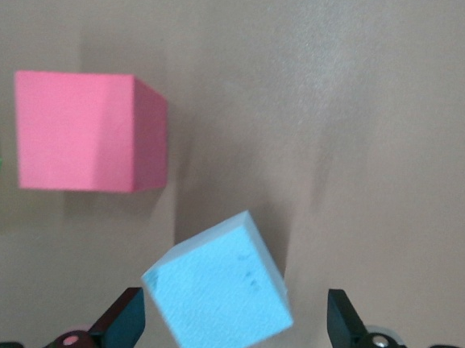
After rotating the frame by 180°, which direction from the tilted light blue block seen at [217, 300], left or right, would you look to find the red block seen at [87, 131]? Right
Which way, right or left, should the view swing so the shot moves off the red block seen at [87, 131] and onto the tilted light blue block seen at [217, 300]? Right
